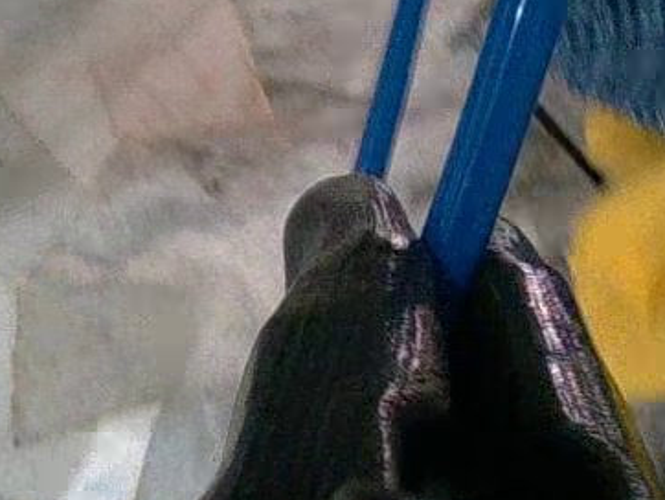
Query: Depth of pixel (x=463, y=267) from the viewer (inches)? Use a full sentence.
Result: Looking through the camera, pixel (x=463, y=267) is about 3.0 in away.
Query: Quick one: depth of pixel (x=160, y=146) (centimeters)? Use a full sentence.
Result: From where the picture was taken, pixel (x=160, y=146) is about 84.5 cm away.
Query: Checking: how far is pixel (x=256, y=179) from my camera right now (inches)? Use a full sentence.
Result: Pixel (x=256, y=179) appears at a camera distance of 34.3 in.
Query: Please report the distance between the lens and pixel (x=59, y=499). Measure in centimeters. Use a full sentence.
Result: The range from the camera to pixel (x=59, y=499) is 69.5 cm.
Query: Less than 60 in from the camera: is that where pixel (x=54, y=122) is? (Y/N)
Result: Y.
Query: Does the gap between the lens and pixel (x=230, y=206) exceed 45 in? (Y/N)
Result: N.
